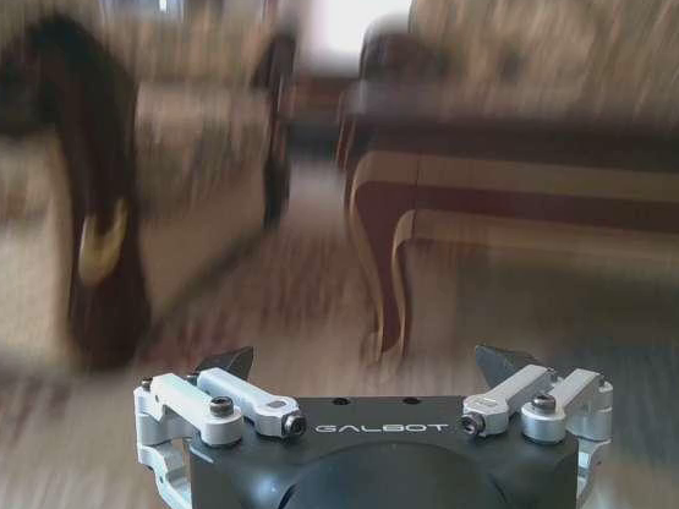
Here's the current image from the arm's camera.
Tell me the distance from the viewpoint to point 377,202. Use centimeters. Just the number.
69.5
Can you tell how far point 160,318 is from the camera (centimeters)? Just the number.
92.3
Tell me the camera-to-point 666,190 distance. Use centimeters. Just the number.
58.5
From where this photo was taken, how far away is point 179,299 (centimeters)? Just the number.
98.6
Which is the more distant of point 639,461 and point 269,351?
point 269,351
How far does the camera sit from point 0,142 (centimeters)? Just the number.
57.1
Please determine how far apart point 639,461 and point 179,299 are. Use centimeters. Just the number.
83.2
